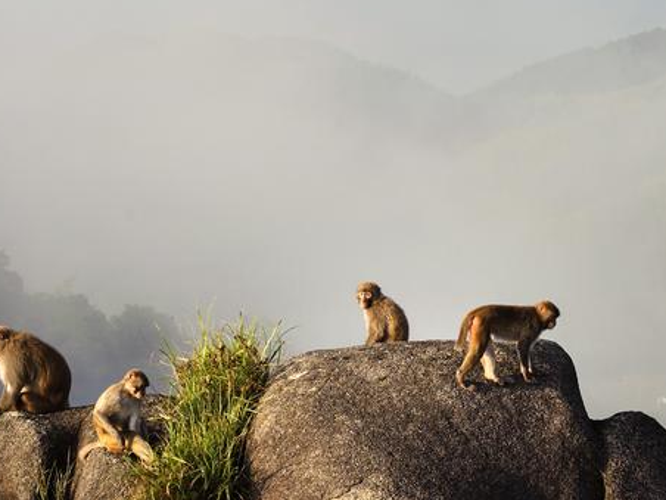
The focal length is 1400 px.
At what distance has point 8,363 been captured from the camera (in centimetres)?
1360

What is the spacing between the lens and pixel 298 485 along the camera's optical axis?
38.4 feet

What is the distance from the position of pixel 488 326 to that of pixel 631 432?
1660mm

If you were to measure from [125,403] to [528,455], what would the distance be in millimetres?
3633

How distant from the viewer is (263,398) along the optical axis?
12.7m

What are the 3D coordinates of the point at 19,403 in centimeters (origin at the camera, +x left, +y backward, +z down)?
(301, -1377, 147)

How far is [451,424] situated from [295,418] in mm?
1369

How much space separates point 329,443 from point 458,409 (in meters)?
1.14

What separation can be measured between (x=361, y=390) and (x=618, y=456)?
2.29 meters

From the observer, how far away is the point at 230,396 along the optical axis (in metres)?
12.7

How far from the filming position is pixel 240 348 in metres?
13.1

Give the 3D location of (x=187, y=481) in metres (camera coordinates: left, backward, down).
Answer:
(1.22, -12.04, 1.96)

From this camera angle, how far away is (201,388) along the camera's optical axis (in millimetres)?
12848

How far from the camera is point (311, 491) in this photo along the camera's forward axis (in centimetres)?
1157

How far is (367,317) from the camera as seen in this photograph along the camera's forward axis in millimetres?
14098

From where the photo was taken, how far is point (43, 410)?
13806 millimetres

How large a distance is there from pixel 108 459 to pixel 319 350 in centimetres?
215

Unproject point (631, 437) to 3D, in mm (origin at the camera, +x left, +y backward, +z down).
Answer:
(-2626, -12297, 1649)
